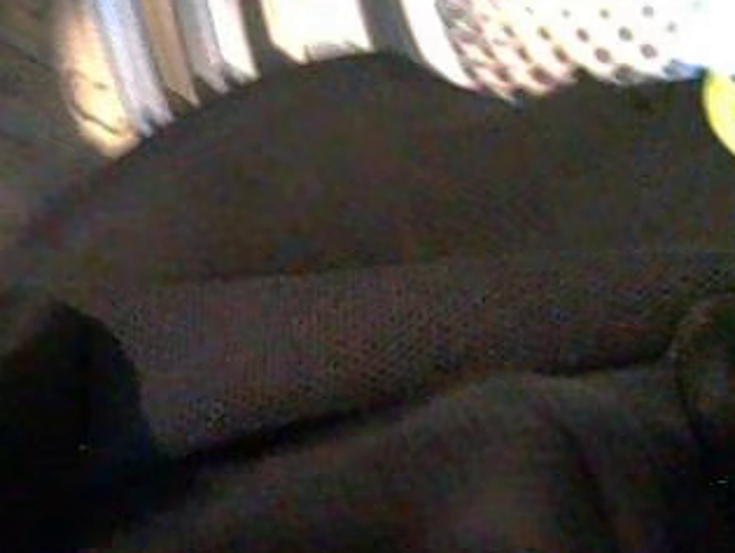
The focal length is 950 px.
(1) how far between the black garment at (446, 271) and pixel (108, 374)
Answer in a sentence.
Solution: They're about 37 mm apart.
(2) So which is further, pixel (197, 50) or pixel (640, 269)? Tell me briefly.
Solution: Pixel (197, 50), I'd say.
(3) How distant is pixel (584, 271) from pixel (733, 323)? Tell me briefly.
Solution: roughly 17 mm
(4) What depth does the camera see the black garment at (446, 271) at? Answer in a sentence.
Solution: The depth is 102 mm.
